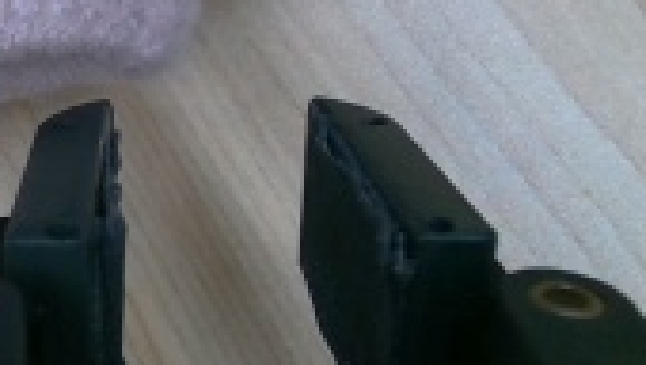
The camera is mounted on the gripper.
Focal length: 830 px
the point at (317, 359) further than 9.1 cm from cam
Yes

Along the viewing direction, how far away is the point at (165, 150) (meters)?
Maybe 0.128 m.

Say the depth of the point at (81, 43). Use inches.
It's 3.7 in away.

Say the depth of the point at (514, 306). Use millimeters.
The point at (514, 306) sits about 74 mm away.

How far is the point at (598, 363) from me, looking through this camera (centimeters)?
I'd say 6.9 cm.

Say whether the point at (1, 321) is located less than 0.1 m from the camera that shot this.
Yes

